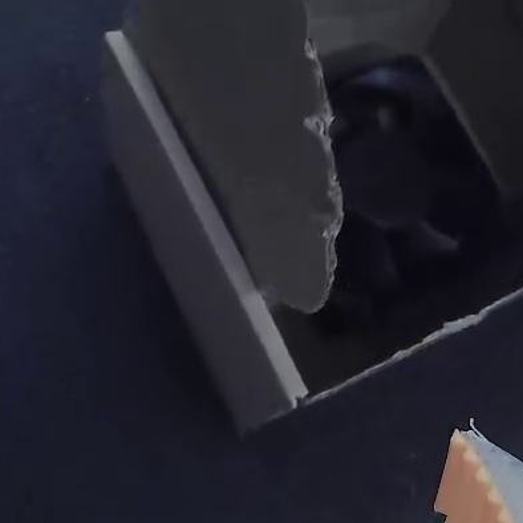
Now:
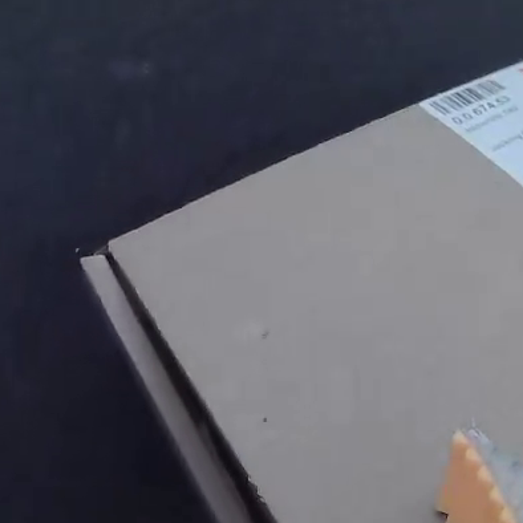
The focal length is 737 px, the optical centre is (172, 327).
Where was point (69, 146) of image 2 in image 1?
[86, 24]
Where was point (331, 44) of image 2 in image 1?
out of view
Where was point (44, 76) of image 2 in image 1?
out of view
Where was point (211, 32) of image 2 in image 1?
out of view
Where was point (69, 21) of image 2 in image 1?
out of view
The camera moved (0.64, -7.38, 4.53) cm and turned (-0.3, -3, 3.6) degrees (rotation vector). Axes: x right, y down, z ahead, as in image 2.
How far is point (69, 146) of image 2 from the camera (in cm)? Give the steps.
In image 1: (86, 24)
Lens distortion: too large to triangulate
Estimated depth ≈ 27.7 cm
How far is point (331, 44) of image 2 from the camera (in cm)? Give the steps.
In image 1: out of view, so can't triangulate
Estimated depth ≈ 29.1 cm
